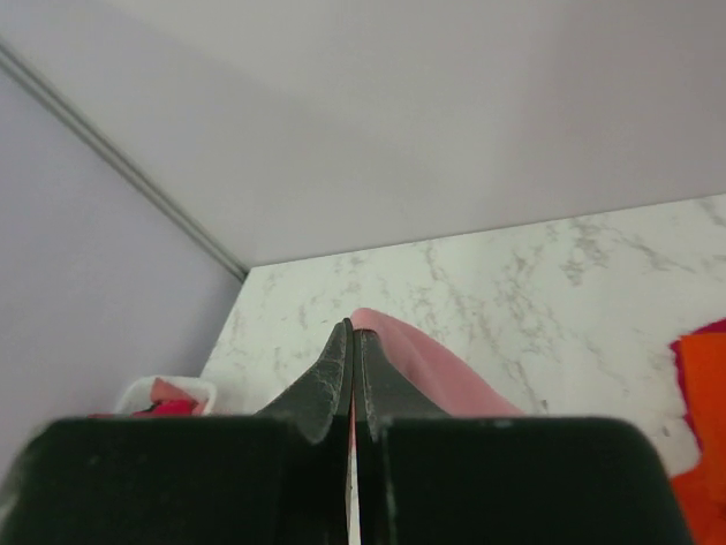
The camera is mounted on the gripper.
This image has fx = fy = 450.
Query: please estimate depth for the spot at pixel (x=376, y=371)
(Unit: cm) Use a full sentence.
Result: Measured from the camera, the spot at pixel (x=376, y=371) is 10.1 cm away.
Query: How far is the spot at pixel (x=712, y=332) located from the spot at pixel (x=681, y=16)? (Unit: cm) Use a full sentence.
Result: A string stretched from the spot at pixel (x=712, y=332) to the spot at pixel (x=681, y=16) would measure 34.5 cm.
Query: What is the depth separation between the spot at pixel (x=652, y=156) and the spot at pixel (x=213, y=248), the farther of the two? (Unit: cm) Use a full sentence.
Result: Along the optical axis, the spot at pixel (x=213, y=248) lies beyond the spot at pixel (x=652, y=156) by 45.3 cm.
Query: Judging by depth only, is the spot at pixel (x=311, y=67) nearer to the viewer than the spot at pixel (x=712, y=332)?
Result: no
